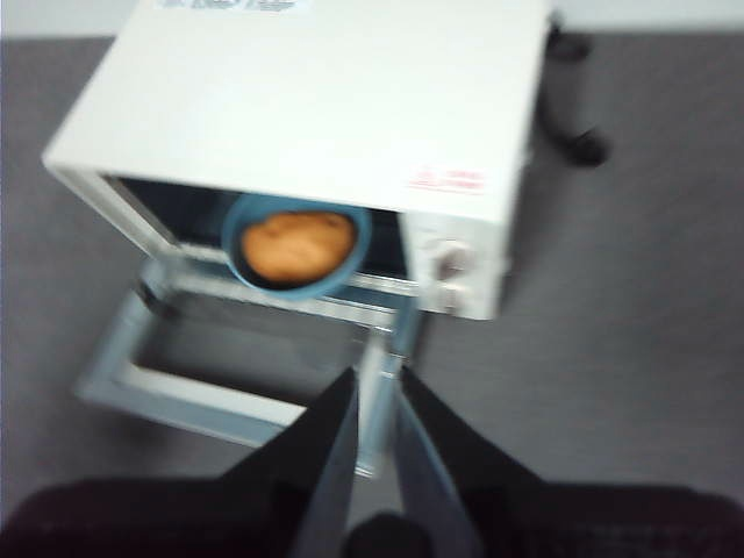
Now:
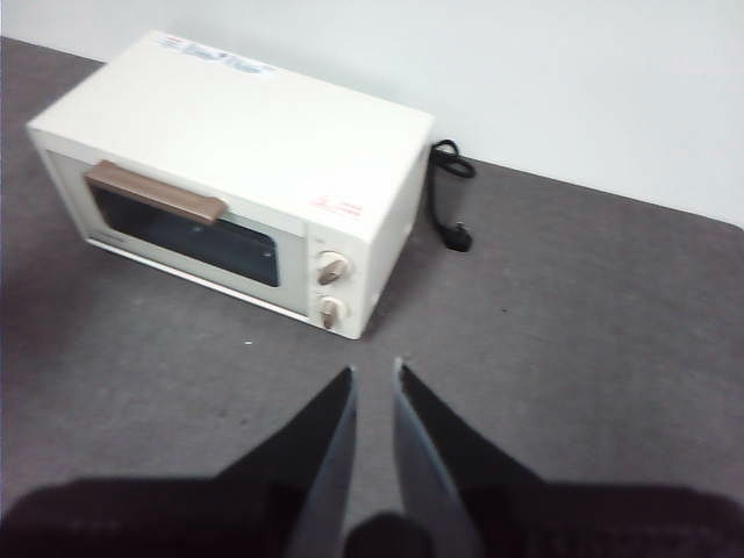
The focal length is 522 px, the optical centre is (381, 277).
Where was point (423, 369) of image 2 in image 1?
[578, 335]
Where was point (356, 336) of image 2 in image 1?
[488, 317]
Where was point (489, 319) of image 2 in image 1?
[650, 250]
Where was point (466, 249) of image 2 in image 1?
[600, 161]
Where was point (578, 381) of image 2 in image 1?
out of view
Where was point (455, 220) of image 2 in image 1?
[578, 124]
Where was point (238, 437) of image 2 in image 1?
[379, 459]
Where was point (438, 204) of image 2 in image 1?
[552, 106]
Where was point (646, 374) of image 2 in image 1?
out of view
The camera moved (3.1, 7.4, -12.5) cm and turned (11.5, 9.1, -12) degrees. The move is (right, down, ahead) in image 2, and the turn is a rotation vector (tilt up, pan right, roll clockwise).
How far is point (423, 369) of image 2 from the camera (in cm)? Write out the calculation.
Same point in image 1: (578, 335)
Lens distortion: small
With the camera's turn undone = (578, 335) rotated by (-11.5, -9.1, 12) degrees = (468, 471)
Parallax in y = 471 - 369 = 102 px
Pixels from centre = 471 - 277 = 194 px
Depth = (focal length * move down - pixels from centre * move ahead) / parallax = (522 * 7.4 - 194 * (-12.5)) / 102 = (3862.8 - (-2425)) / 102 = 6287.8 / 102 = 61.6 cm
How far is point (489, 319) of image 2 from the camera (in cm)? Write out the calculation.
Same point in image 1: (650, 250)
Lens distortion: small
With the camera's turn undone = (650, 250) rotated by (-11.5, -9.1, 12) degrees = (546, 399)
Parallax in y = 399 - 319 = 80 px
Pixels from centre = 399 - 277 = 122 px
Depth = (focal length * move down - pixels from centre * move ahead) / parallax = (522 * 7.4 - 122 * (-12.5)) / 80 = (3862.8 - (-1525)) / 80 = 5387.8 / 80 = 67.3 cm
